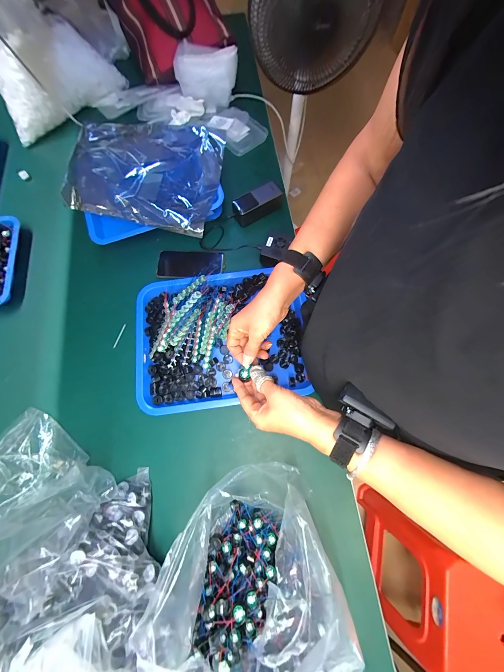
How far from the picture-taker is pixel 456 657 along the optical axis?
25.23 inches

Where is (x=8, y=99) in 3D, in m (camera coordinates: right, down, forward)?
(-0.594, -0.578, 0.618)

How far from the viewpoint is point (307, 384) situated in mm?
529

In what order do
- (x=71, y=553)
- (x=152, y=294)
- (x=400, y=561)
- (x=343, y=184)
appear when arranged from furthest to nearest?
(x=400, y=561) → (x=152, y=294) → (x=71, y=553) → (x=343, y=184)

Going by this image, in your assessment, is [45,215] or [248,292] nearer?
[248,292]

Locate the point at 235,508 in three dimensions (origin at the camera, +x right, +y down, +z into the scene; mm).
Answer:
(-29, 307, 452)

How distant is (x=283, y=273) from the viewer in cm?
36.6

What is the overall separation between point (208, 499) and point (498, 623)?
0.910m

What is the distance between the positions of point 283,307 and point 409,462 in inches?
9.35

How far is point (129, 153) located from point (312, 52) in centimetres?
50.4

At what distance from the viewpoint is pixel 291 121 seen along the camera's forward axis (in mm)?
861

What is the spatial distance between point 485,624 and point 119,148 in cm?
151.5

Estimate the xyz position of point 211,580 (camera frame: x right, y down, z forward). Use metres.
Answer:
(-0.064, 0.388, 0.403)

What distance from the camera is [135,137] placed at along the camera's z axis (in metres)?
0.599

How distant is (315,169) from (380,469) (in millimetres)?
1767

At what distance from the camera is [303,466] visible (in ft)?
1.727

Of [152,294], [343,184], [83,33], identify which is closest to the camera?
[343,184]

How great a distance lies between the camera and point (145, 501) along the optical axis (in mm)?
472

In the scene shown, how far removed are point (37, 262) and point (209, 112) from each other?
2.113 ft

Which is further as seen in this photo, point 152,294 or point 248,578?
point 152,294

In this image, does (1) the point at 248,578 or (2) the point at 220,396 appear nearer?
(1) the point at 248,578

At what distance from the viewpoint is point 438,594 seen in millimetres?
690

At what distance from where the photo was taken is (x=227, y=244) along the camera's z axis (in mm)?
650
